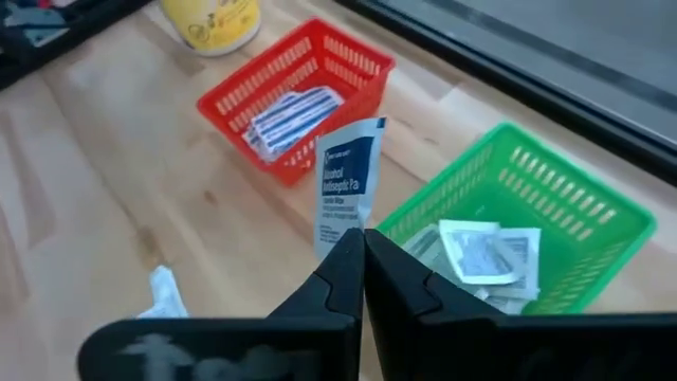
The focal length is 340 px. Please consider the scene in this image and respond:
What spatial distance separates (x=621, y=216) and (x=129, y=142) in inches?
17.61

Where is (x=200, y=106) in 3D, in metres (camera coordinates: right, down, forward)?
(-0.122, -0.074, 0.308)

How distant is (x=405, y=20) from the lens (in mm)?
389

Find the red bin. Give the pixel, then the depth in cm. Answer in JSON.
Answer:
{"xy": [302, 95], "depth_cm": 36.2}

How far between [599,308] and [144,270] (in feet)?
1.165

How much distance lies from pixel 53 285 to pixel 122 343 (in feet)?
1.194

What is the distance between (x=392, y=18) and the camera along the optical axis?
393mm

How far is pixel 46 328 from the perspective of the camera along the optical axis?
0.942 feet

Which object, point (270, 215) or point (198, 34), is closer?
point (270, 215)

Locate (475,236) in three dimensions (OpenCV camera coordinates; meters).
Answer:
(0.095, 0.032, 0.236)

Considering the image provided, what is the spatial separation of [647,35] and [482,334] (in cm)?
59.3

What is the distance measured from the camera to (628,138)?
0.274 m

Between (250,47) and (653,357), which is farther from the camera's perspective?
(250,47)

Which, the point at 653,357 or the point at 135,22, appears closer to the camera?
the point at 653,357

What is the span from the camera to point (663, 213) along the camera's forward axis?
0.258 meters

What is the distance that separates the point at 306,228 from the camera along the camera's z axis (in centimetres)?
29.8

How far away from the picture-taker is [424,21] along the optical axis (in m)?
0.379

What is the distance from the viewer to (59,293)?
30.1 centimetres
